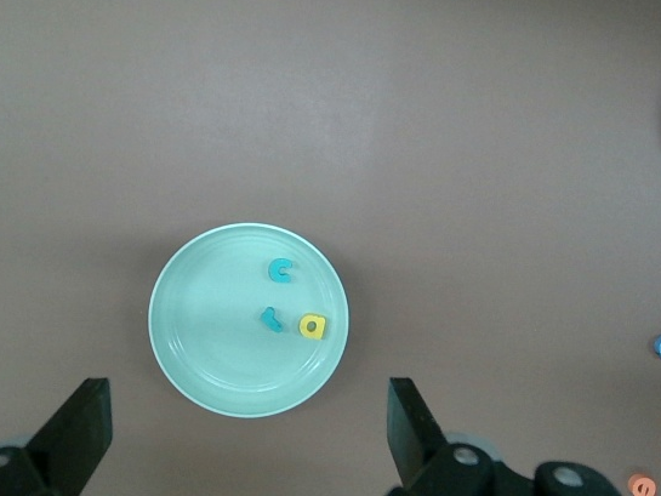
[request] Tell me whether the plate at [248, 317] is left or right of the end effector.
[reply] left
[request] If we only count the gripper's forward direction, how far is the plate from the fingertips in cm? Just the number.
[reply] 32
